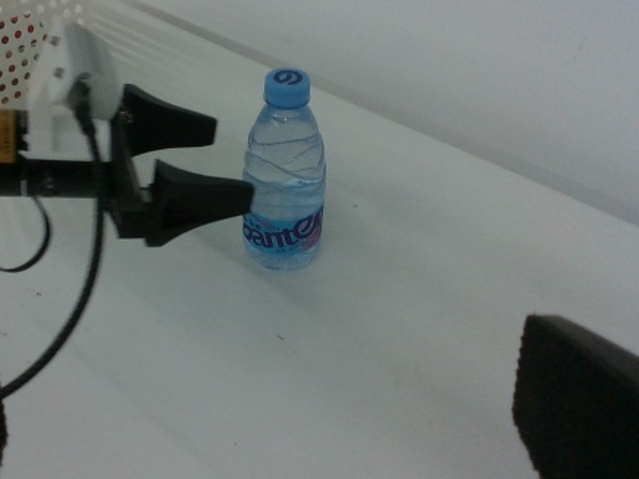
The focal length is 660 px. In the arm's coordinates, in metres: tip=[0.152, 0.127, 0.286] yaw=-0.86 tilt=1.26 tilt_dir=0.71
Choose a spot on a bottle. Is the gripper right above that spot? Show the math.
Bottle: pixel (285, 157)
Spot straight below the gripper: below the image
Offset right in the image ≈ 0.031 m
Offset up in the image ≈ 0.326 m
Image right, in the arm's axes = (cos(yaw), sin(yaw)) = (cos(-0.86), sin(-0.86)) = (0.652, -0.758)
Image up, in the arm's axes = (-sin(yaw), cos(yaw)) = (0.758, 0.652)
Move = offset right * image right + offset up * image up = 0.031 * (0.652, -0.758) + 0.326 * (0.758, 0.652) = (0.267, 0.189) m
Goal = tip + move = (0.152, 0.127) + (0.267, 0.189) = (0.419, 0.316) m
Length of the move = sqrt(0.267^2 + 0.189^2) = 0.327 m
Lined up (within 0.02 m)? 0.327 >= 0.02, so no
